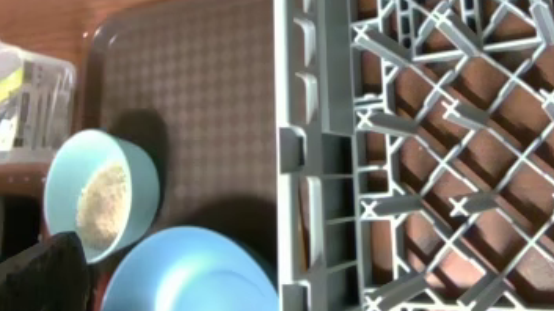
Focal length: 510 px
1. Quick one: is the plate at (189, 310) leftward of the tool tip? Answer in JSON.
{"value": true}
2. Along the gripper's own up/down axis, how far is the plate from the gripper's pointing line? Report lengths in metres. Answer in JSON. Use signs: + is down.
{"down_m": 0.293}
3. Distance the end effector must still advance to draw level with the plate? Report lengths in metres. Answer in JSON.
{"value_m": 0.252}
